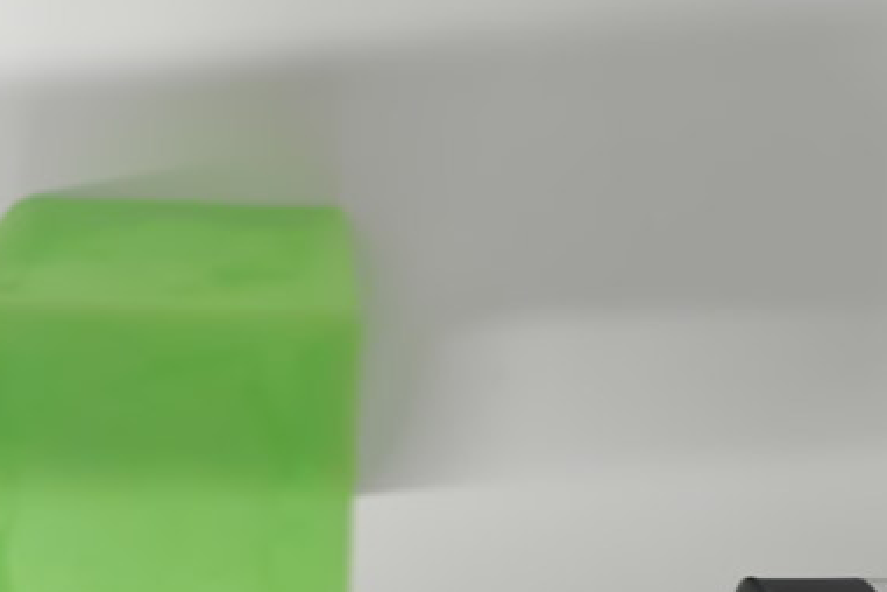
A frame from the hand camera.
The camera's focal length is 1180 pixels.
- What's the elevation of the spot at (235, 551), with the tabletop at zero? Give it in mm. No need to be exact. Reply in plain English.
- Its height is 50 millimeters.
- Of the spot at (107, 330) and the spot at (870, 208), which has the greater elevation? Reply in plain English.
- The spot at (107, 330) is higher.
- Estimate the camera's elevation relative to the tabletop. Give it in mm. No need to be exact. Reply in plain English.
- The camera is at 188 millimeters.
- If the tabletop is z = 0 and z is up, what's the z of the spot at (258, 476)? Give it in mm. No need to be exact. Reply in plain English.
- It's 50 millimeters up.
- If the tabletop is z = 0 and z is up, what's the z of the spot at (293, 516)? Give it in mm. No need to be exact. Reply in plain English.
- Its height is 50 millimeters.
